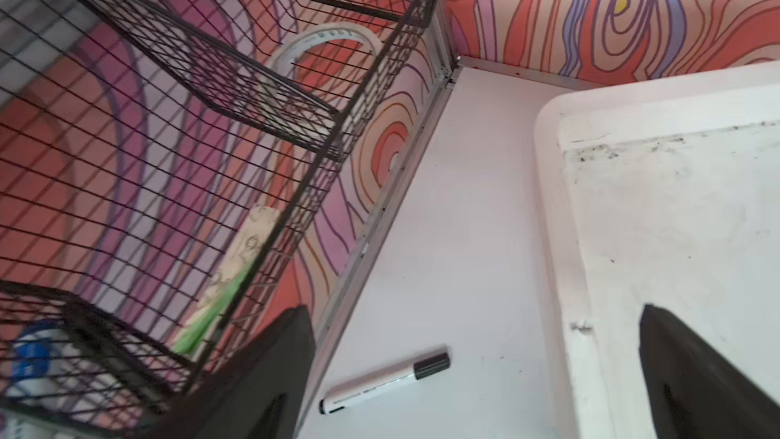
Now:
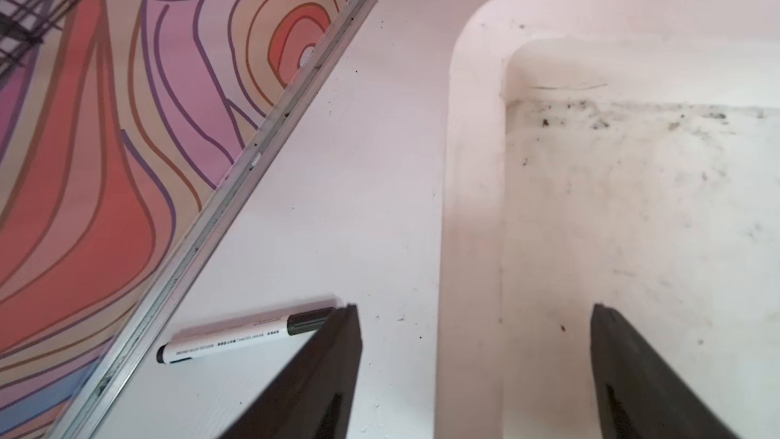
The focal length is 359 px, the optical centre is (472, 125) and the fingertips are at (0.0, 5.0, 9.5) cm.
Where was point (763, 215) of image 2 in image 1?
[714, 187]
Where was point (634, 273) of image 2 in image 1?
[646, 227]
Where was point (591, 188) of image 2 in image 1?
[614, 188]
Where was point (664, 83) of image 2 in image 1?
[644, 128]
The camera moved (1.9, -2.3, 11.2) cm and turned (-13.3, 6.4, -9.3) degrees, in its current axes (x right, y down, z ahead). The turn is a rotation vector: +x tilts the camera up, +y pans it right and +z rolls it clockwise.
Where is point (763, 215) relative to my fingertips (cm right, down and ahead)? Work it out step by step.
Match in image 1: (714, 187)
Lens distortion: small
Without the rotation = (714, 187) rotated by (13.3, -6.4, 9.3) degrees = (650, 134)
Shift in x = 650 − 763 = -113 px
Pixels from centre = 650 − 472 = 178 px
Depth = (focal length × move right − pixels from centre × move ahead) / shift = (359 × 1.9 − 178 × 11.2) / (-113) = (682.1 − 1993.6) / (-113) = -1311.5 / (-113) = 11.6 cm
Right of the camera ≈ 9.4 cm
Down from the camera ≈ 2.7 cm
Offset = (right, down, depth) − fingertips = (9.4, 2.7, 11.6) − (0.0, 5.0, 9.5) = (9.4, -2.3, 2.1) cm
Is that point where the fingertips would close? no
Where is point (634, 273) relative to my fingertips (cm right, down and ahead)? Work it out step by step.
Match in image 1: (646, 227)
Lens distortion: small
Without the rotation = (646, 227) rotated by (13.3, -6.4, 9.3) degrees = (582, 160)
Shift in y = 160 − 273 = -113 px
Pixels from centre = 160 − 125 = 35 px
Depth = (focal length × move down − pixels from centre × move ahead) / shift = (359 × (-2.3) − 35 × 11.2) / (-113) = (-825.7 − 392) / (-113) = -1217.7 / (-113) = 10.8 cm
Right of the camera ≈ 4.9 cm
Down from the camera ≈ 4.2 cm
Offset = (right, down, depth) − fingertips = (4.9, 4.2, 10.8) − (0.0, 5.0, 9.5) = (4.9, -0.8, 1.3) cm
Is that point where the fingertips would close? no
